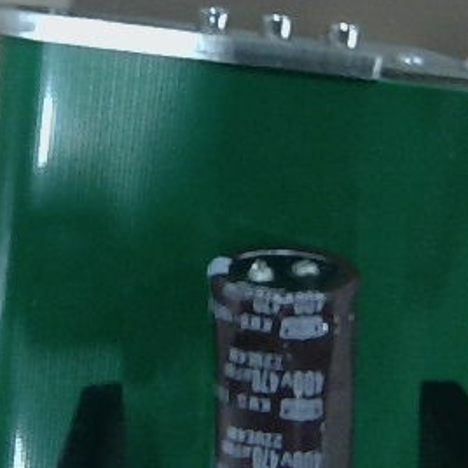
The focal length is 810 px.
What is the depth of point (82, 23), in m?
0.168
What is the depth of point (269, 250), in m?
0.180
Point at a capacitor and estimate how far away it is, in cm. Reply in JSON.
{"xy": [283, 320], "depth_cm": 16.2}
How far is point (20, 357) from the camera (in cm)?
18.1
